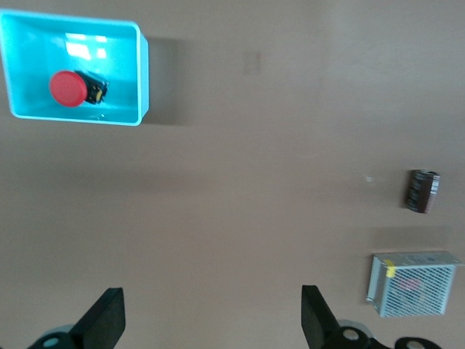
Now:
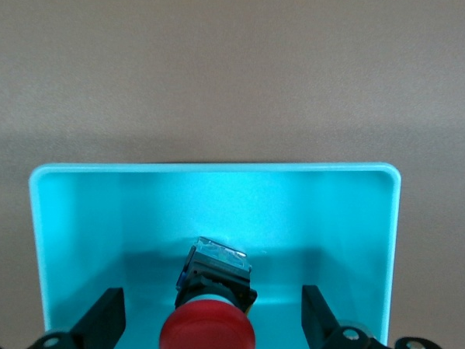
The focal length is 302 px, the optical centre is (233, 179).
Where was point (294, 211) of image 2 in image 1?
[133, 61]
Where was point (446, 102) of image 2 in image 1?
[208, 9]
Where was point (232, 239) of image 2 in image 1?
[104, 73]
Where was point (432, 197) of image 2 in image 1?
[203, 60]
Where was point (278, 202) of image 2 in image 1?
[125, 56]
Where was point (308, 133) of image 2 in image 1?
[138, 20]
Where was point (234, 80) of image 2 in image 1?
out of view
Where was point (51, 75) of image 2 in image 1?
out of view
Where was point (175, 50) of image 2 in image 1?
out of view
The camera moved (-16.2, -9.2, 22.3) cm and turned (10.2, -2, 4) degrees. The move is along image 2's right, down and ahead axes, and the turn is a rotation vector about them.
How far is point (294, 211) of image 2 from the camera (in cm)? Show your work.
Match in image 1: (133, 61)
Lens distortion: small
With the camera's turn undone = (133, 61) rotated by (-10.2, 2, -4) degrees = (143, 127)
Parallax in x = 143 - 294 = -151 px
Pixels from centre = 143 - 233 = -90 px
Depth = (focal length * move right - pixels from centre * move ahead) / parallax = (302 * (-16.2) - (-90) * 22.3) / (-151) = (-4892.4 - (-2007)) / (-151) = -2885.4 / (-151) = 19.1 cm
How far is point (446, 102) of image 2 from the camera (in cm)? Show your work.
Match in image 1: (208, 9)
Lens distortion: small
With the camera's turn undone = (208, 9) rotated by (-10.2, 2, -4) degrees = (211, 76)
Parallax in x = 211 - 446 = -235 px
Pixels from centre = 211 - 233 = -22 px
Depth = (focal length * move right - pixels from centre * move ahead) / parallax = (302 * (-16.2) - (-22) * 22.3) / (-235) = (-4892.4 - (-490.6)) / (-235) = -4401.8 / (-235) = 18.7 cm
